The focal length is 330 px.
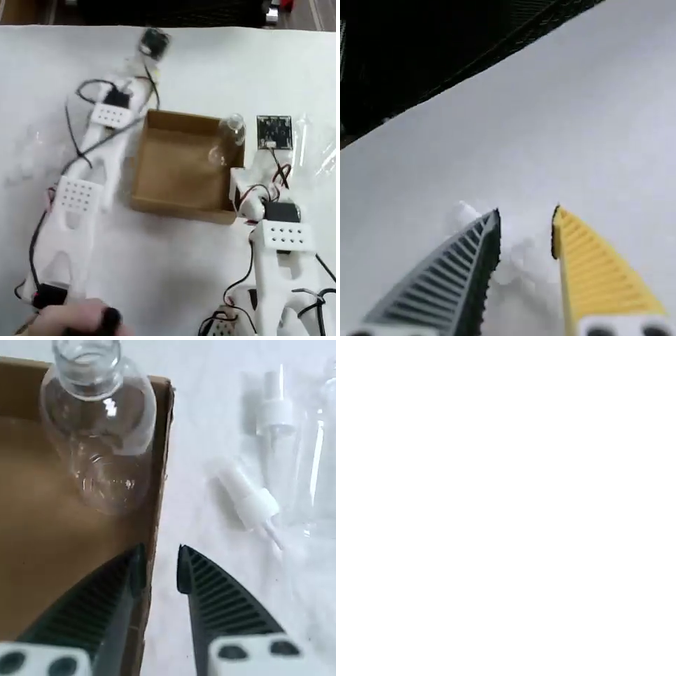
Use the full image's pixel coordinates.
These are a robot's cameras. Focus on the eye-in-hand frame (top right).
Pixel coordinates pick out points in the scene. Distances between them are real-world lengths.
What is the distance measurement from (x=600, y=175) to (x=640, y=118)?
0.037 metres

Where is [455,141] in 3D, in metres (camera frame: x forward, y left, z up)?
(0.189, 0.030, 0.015)

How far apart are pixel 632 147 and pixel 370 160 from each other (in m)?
0.147

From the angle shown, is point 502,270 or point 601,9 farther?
point 601,9

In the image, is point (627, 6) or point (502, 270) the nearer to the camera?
point (502, 270)

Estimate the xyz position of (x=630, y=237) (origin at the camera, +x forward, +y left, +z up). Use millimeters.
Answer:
(134, -50, -28)

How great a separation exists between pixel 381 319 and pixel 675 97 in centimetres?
15.7

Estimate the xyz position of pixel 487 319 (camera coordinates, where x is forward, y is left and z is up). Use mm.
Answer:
(134, 8, -60)

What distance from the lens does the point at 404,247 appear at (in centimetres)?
16.4

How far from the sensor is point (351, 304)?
156mm

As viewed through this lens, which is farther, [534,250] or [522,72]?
[522,72]

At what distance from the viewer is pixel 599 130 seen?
0.166 m

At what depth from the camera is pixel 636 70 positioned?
17.9 centimetres

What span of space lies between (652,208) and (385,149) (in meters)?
0.150

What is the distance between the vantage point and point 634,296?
89 millimetres

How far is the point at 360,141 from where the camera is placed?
0.693ft

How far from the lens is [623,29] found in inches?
7.78

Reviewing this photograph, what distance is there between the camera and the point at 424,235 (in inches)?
6.44

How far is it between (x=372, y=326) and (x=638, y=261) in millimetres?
96

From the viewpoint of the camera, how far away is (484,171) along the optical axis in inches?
6.80

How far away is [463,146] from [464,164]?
1.2cm
